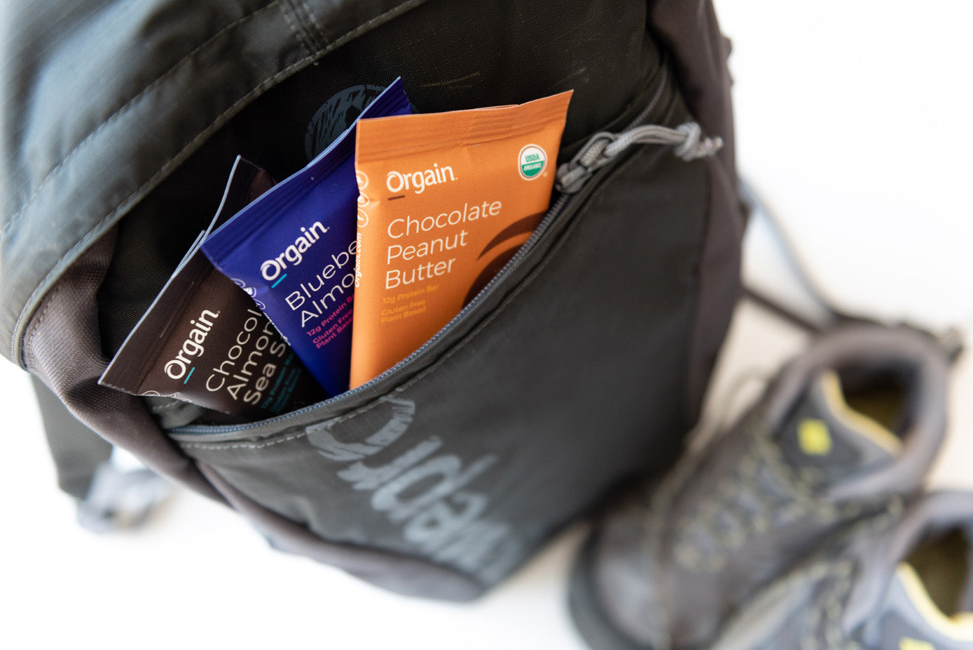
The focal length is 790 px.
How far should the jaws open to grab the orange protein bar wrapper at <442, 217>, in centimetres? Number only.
4.8
